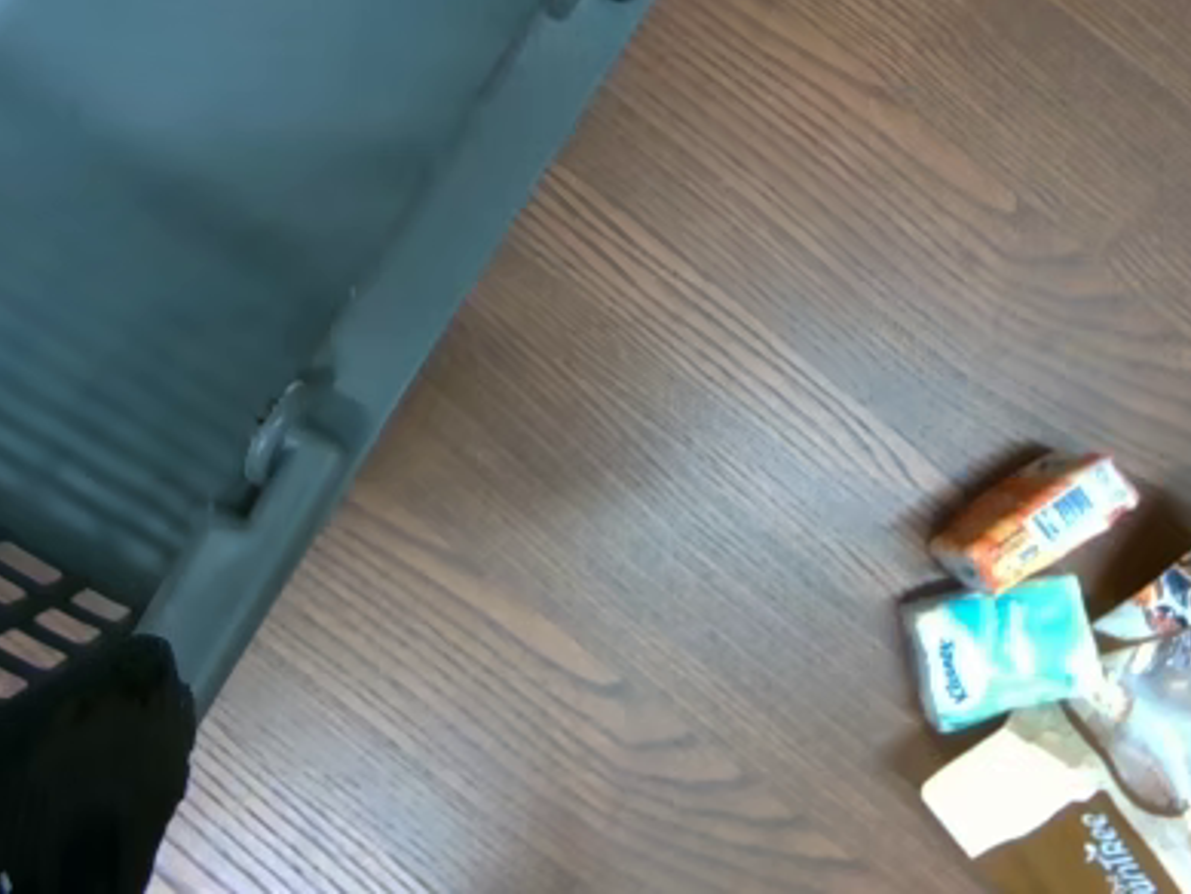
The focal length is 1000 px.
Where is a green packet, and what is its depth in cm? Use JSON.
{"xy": [1002, 647], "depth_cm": 42.5}
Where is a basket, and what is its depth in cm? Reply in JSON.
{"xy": [154, 50], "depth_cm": 40.8}
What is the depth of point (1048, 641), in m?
0.43
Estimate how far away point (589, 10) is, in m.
0.17
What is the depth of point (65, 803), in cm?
7.7
